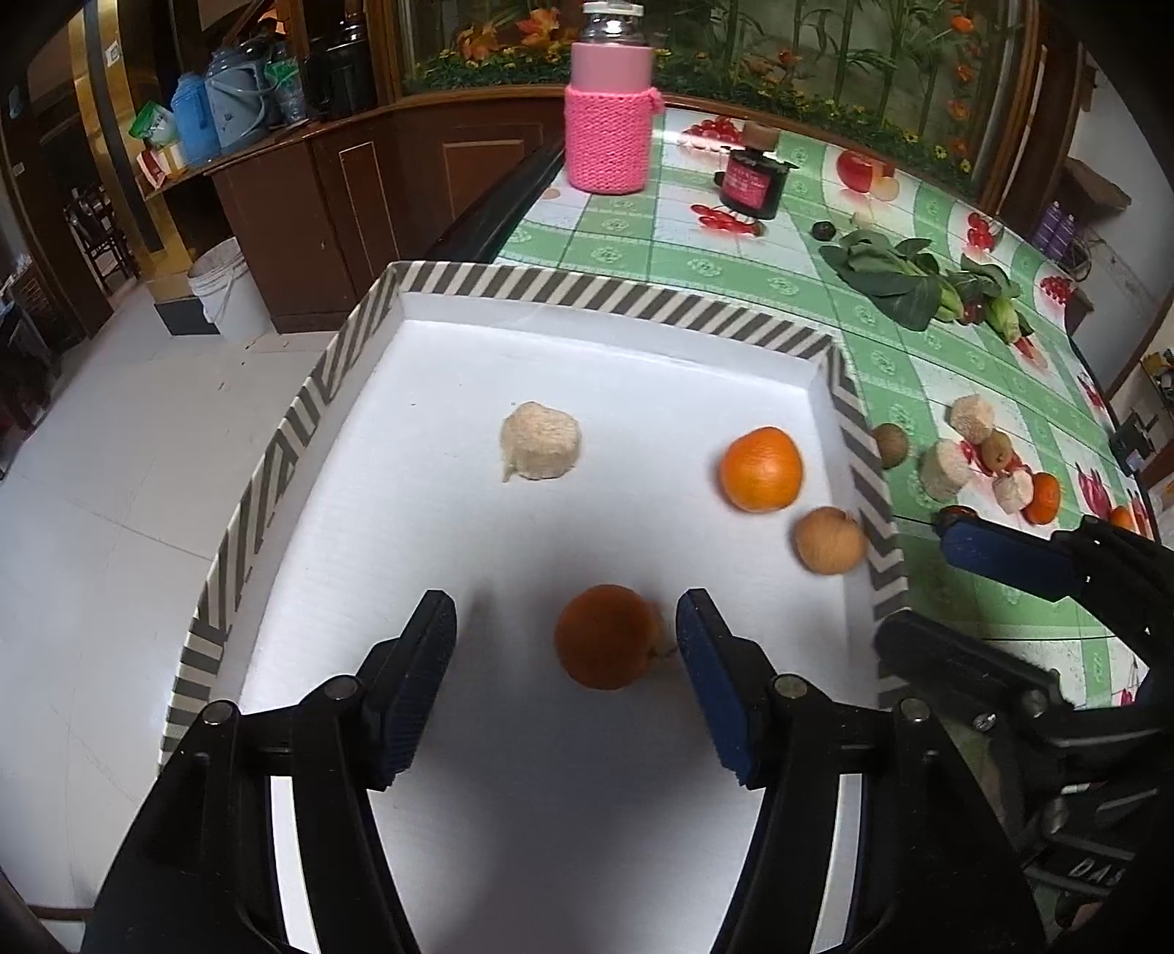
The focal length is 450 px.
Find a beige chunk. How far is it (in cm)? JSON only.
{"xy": [540, 439], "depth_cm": 16.3}
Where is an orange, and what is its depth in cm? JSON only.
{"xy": [760, 472], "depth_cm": 15.4}
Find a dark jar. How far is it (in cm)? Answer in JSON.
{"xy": [752, 183], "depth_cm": 31.0}
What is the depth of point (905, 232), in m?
0.367
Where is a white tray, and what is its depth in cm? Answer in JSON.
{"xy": [556, 816], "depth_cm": 11.1}
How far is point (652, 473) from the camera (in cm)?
17.8
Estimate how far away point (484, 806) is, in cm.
11.2
